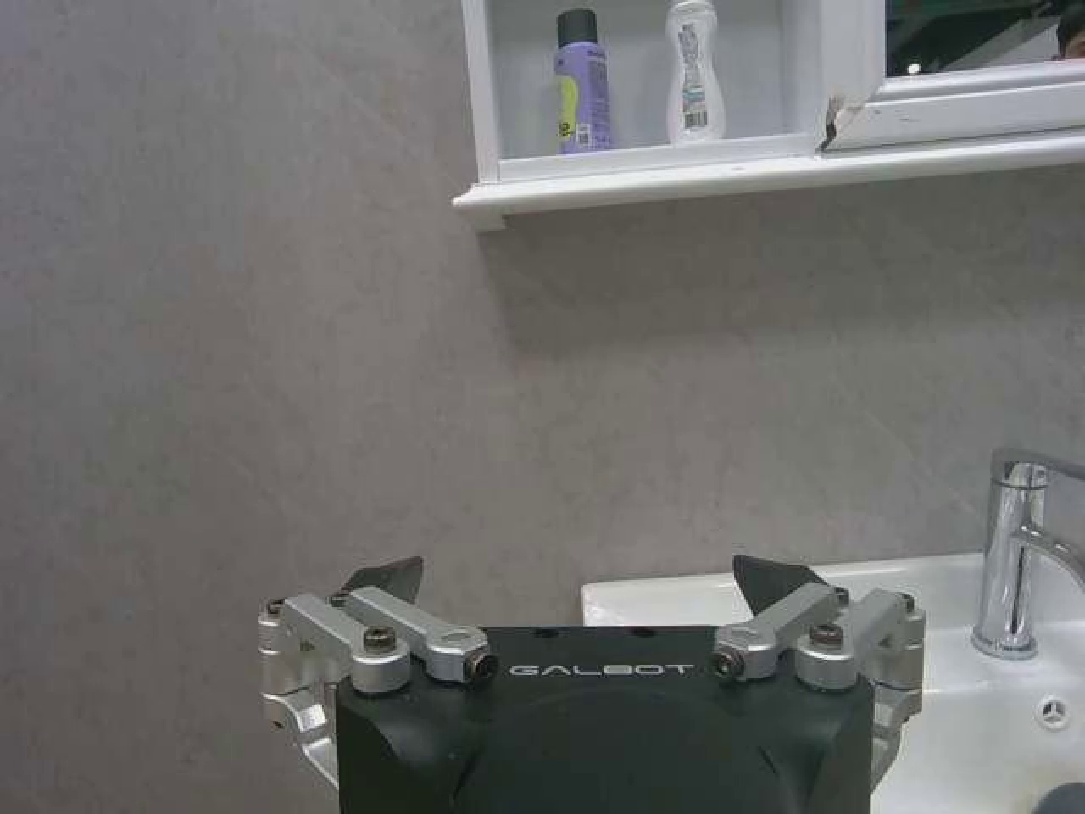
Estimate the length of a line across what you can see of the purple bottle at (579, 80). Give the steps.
Actual span ≈ 4.1 cm
Edge pixels: (557, 82), (606, 79)
Span in pixels = √((606 - 557)² + (82 - 79)²) = 49 px
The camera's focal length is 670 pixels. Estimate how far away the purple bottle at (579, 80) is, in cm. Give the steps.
Distance = focal length × actual span / span in pixels = 670 × 4.1 / 49 = 56.1 cm
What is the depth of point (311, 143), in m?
0.642
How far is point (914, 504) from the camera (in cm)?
67.4
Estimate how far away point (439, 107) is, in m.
0.633
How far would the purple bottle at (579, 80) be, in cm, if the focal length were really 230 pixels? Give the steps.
Distance = focal length × actual span / span in pixels = 230 × 4.1 / 49 = 19.2 cm
